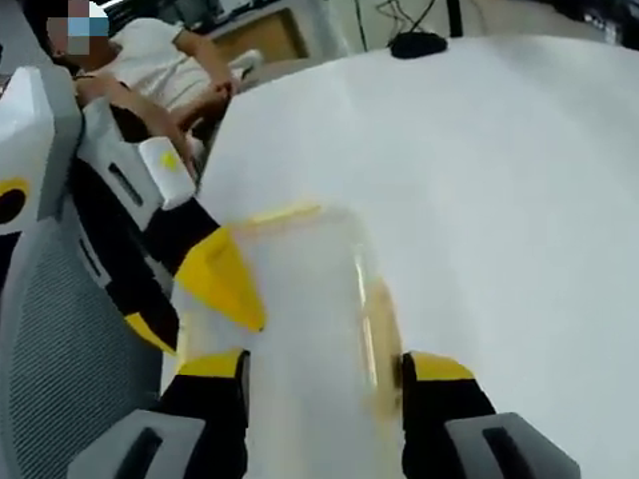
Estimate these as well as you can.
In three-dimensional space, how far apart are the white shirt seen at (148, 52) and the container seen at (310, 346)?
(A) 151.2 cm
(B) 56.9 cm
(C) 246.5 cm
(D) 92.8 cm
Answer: (D) 92.8 cm
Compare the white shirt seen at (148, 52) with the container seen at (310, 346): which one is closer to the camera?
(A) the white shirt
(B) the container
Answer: (B) the container
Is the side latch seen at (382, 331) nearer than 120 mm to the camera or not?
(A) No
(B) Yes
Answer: (A) No
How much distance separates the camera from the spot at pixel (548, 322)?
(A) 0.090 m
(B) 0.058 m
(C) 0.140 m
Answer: (C) 0.140 m
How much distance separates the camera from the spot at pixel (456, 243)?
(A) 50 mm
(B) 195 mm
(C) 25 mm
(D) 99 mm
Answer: (B) 195 mm
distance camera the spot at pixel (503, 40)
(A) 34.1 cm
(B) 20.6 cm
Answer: (A) 34.1 cm
